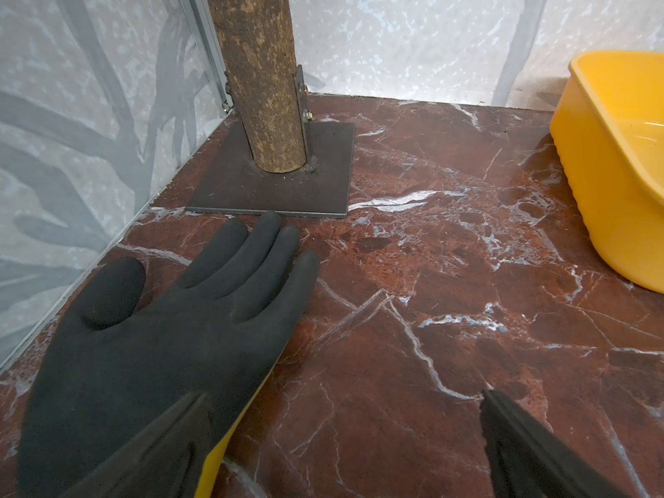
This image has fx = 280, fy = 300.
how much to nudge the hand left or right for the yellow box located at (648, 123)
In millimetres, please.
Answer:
325 millimetres to the right
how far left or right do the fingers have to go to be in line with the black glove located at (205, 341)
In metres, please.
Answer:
0.068 metres to the left
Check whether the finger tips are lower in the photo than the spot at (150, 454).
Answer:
no
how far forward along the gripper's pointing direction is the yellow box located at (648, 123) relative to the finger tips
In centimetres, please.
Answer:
25.8 centimetres
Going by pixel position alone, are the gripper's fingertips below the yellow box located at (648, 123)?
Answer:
yes
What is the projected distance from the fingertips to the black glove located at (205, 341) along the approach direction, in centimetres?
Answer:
4.1 centimetres
